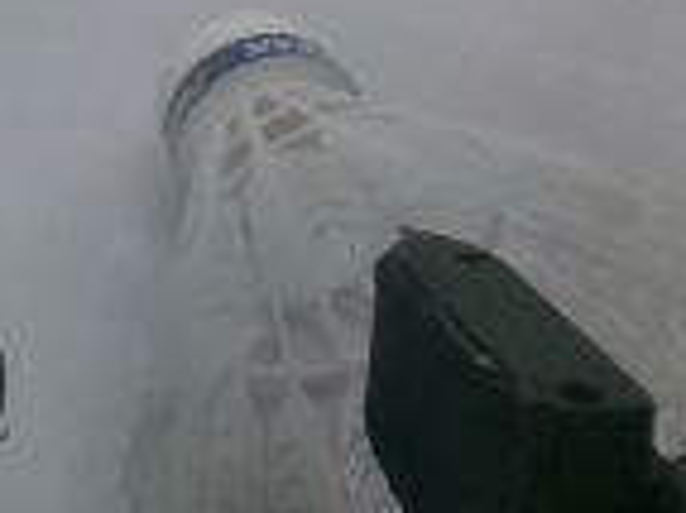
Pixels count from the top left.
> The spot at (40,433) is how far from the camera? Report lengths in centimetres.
12.7 centimetres.
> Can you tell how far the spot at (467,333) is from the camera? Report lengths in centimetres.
8.3 centimetres.
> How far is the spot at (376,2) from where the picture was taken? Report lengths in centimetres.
17.9 centimetres.
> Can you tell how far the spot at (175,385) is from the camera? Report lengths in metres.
0.133 metres.
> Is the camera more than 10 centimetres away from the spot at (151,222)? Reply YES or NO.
YES.
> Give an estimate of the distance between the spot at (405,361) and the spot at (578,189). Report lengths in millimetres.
63 millimetres.
